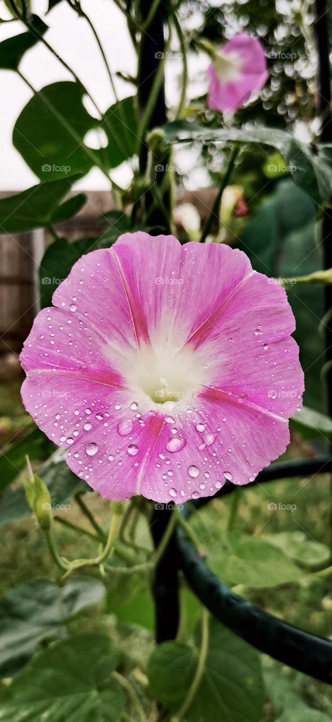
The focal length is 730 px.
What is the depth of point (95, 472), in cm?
18.1
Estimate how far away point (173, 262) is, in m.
0.19
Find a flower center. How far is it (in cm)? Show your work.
Position in the image: (165, 373)
Endpoints: (125, 370), (205, 376)
Apparent size = sqrt((205 - 125)^2 + (376 - 370)^2) = 80 px
Real size ≈ 2.2 cm
Distance = focal length * real size / apparent size = 730 * 2.2 / 80 = 20.1 cm
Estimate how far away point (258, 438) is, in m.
0.18
